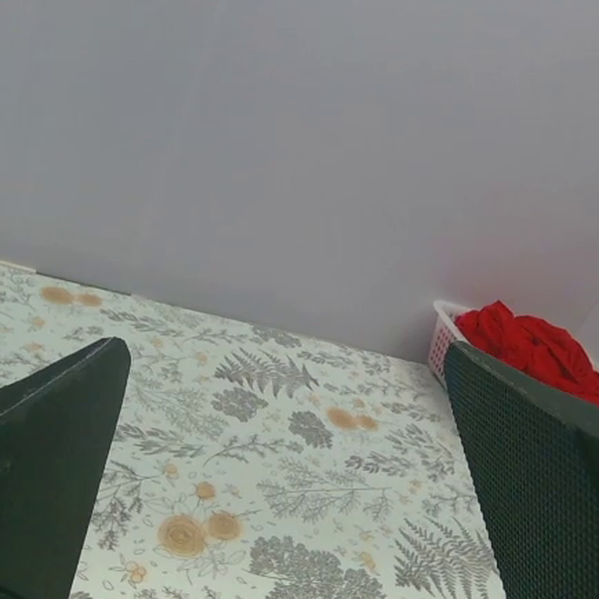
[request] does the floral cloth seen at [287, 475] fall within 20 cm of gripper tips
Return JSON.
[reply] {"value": false}
